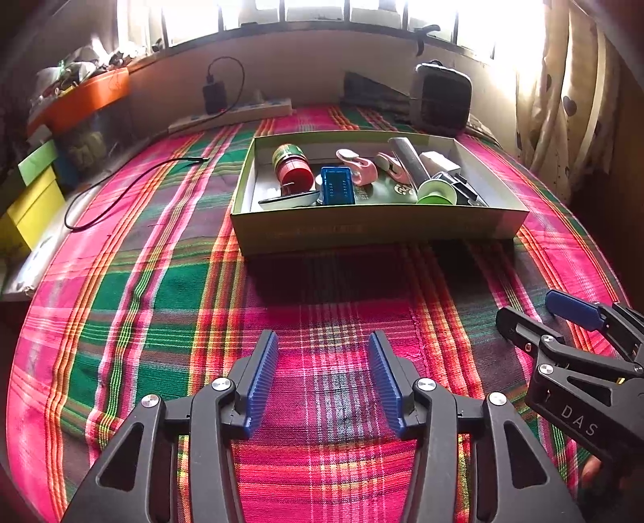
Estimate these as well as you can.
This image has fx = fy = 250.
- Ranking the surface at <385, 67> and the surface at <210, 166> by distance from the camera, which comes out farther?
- the surface at <385, 67>
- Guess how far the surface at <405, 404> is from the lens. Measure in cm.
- approx. 6.8 cm
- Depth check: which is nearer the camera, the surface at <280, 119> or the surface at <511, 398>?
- the surface at <511, 398>
